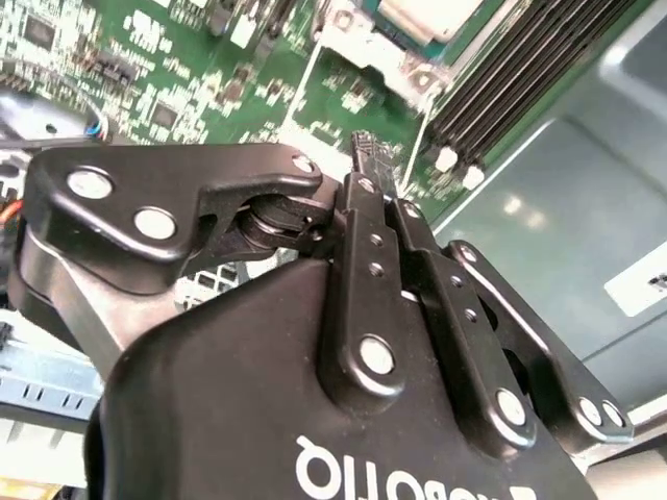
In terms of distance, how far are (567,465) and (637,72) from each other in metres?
0.185

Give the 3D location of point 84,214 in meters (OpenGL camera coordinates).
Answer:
(-0.039, 0.006, -0.066)

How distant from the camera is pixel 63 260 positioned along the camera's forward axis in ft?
0.227

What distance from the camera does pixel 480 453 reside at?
71mm

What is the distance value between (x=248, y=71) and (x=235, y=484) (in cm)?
18.4

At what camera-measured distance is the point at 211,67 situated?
0.191 metres

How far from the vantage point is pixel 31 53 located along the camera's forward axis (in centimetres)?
18.2

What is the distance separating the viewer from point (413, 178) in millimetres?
238

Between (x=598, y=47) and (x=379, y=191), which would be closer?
(x=379, y=191)

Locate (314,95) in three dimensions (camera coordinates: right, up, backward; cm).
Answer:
(-0.8, 7.5, -20.3)

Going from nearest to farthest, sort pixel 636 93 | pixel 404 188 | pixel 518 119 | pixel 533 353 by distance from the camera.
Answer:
pixel 533 353, pixel 636 93, pixel 518 119, pixel 404 188

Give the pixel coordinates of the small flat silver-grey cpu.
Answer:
[427,14]

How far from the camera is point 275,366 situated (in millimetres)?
66

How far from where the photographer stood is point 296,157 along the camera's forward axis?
11.8 cm

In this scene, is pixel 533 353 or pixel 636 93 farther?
pixel 636 93

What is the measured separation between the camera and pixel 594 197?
0.569 feet

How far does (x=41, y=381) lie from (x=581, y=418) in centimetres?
23.4

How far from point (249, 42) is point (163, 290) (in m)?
0.134
